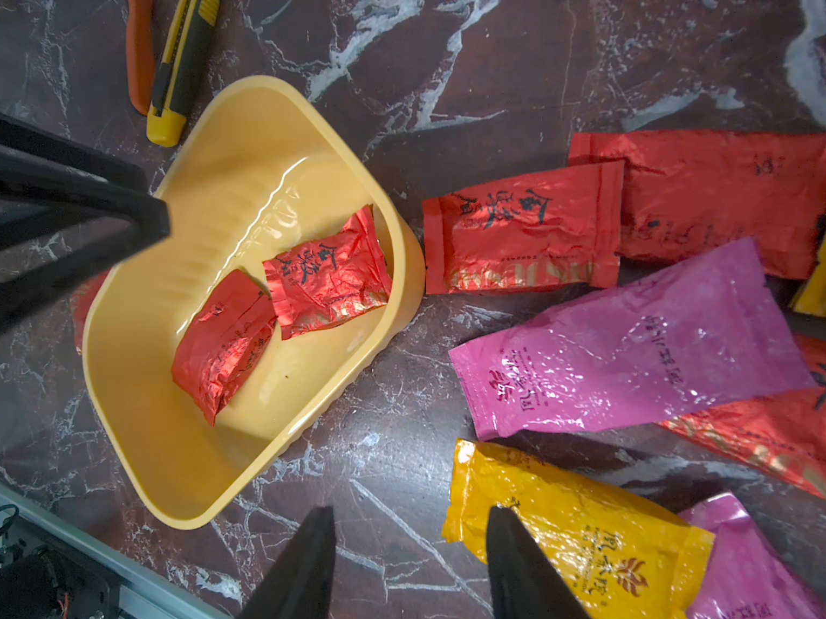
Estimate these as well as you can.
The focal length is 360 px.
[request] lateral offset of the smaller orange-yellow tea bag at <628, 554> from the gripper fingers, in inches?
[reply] 3.8 in to the right or so.
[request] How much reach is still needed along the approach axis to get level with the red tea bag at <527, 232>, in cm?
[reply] Around 11.9 cm forward.
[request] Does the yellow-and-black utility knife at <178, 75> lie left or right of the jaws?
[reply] Left, as far as I can tell.
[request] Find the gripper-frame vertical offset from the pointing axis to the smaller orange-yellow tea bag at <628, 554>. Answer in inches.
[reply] Go 2.8 in down.
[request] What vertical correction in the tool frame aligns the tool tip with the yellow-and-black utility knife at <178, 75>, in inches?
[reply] You'd move 4.7 in up.
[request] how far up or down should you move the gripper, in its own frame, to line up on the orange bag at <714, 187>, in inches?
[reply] Move the gripper 2.6 in up.
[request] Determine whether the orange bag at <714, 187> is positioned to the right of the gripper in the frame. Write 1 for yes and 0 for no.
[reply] 1
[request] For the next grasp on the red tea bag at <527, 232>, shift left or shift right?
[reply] It's right for the red tea bag at <527, 232>.
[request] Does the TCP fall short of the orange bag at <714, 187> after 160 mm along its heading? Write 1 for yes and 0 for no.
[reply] 0
